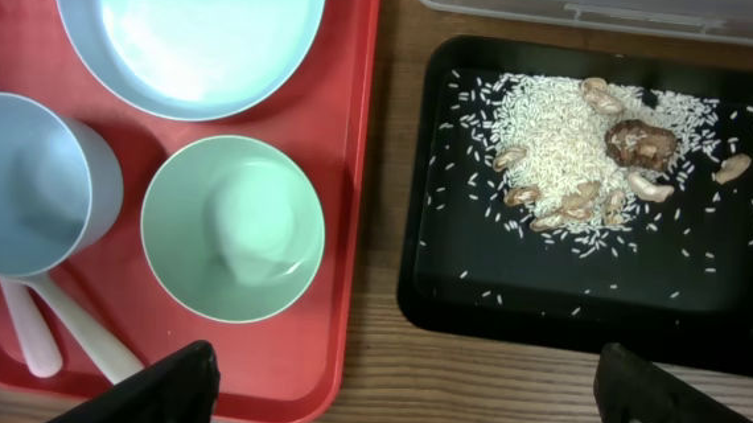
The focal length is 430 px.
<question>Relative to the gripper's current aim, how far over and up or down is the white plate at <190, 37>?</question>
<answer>6.1in to the left, then 2.2in up</answer>
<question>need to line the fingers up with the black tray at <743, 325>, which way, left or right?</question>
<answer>right</answer>
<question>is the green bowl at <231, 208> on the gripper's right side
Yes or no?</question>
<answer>no</answer>
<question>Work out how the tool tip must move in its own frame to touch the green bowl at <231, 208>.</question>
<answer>5.1in to the left, then 2.4in down, then 8.3in forward</answer>
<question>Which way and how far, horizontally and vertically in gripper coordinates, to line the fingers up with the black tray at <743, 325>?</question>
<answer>9.4in to the right, then 5.1in down</answer>
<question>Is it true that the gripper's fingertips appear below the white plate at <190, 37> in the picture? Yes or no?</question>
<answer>yes</answer>
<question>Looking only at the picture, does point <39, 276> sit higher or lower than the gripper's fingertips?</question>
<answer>higher</answer>
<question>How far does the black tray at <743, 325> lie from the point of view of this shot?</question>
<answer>11.8in</answer>
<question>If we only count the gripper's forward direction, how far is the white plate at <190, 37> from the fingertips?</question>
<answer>9.9in</answer>
